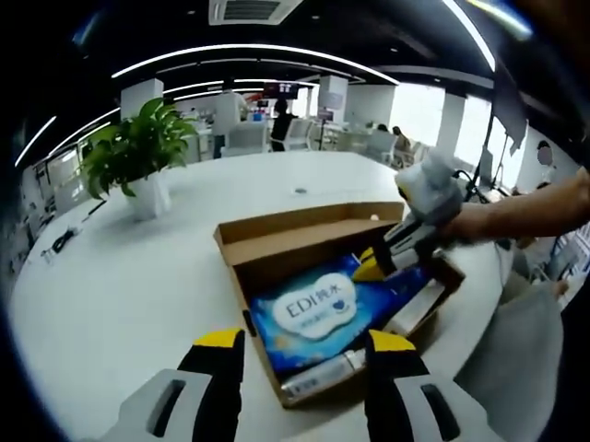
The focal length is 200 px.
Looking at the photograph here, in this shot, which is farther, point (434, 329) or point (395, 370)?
point (434, 329)

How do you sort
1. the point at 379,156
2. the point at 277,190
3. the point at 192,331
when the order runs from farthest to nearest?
the point at 379,156 → the point at 277,190 → the point at 192,331

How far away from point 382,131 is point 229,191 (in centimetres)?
304.2

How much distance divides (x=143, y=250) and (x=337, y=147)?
425.8 centimetres

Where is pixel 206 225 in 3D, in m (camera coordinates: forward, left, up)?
(0.423, 0.236, 0.040)

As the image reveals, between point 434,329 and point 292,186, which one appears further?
point 292,186

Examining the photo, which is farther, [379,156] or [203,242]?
[379,156]

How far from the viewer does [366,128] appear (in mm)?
3427

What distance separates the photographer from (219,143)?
2171mm

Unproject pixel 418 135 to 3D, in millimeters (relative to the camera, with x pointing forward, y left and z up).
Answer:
(3644, -2767, 2582)

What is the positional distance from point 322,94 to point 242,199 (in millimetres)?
3310

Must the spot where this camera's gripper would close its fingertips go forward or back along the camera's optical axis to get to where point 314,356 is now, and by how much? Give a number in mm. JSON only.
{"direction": "forward", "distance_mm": 62}

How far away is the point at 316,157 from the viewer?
1.003 m

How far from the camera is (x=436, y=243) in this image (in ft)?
0.619

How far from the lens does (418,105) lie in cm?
328.8

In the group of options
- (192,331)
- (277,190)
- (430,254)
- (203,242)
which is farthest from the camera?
(277,190)

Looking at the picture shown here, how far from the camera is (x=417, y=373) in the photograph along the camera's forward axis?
0.192ft

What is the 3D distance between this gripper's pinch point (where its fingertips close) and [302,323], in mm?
101

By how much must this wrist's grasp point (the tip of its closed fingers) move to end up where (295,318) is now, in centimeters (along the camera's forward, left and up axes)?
(9.6, 0.9, -4.0)

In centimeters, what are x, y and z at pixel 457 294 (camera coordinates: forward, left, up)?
(30.2, -31.4, -10.8)

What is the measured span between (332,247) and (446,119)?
494.9 cm

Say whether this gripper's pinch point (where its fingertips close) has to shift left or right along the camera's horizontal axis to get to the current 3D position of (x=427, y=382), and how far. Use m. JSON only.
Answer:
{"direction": "right", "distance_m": 0.050}

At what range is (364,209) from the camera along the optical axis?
415mm

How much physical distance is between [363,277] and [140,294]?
37.2 cm

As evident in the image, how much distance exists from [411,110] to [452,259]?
5.116 meters

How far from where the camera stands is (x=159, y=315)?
0.224m

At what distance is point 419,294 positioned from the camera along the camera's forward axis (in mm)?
222
